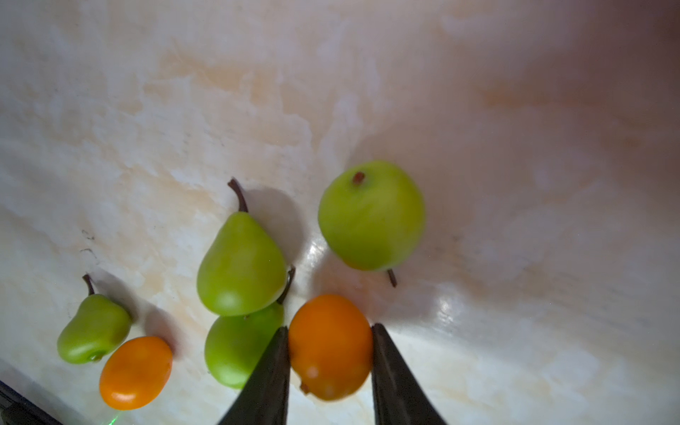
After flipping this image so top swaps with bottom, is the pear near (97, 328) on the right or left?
left
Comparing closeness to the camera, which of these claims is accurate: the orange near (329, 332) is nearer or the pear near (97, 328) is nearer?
the orange is nearer
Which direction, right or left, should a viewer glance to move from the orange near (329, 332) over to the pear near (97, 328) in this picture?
left
